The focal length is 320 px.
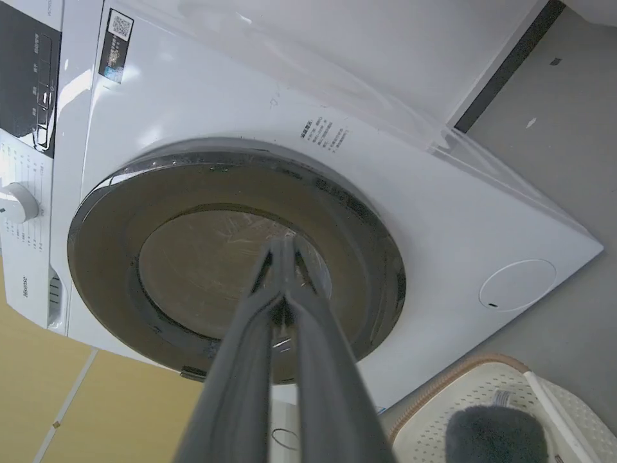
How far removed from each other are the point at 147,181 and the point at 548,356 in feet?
2.090

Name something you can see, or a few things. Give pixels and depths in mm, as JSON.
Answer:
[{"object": "door", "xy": [112, 256], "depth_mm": 425}]

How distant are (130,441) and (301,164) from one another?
43.35 inches

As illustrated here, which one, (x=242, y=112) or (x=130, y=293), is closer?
(x=242, y=112)

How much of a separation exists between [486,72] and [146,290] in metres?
0.900

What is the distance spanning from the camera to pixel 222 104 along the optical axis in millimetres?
329

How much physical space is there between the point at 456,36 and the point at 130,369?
1.400 metres

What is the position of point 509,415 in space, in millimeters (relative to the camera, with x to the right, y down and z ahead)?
(275, 252, 449)

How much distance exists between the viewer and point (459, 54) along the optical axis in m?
0.764

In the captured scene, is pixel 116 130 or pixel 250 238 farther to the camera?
pixel 250 238

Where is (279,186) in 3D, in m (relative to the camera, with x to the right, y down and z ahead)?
(-0.032, -0.051, 0.352)

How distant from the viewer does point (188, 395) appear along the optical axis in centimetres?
112.7

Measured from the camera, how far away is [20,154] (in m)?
0.369

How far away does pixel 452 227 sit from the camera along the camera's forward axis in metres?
0.439

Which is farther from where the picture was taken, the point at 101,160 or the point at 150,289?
the point at 150,289

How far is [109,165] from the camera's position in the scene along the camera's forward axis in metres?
0.370

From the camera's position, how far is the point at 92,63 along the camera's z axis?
30.2 centimetres

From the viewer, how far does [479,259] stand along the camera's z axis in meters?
0.475
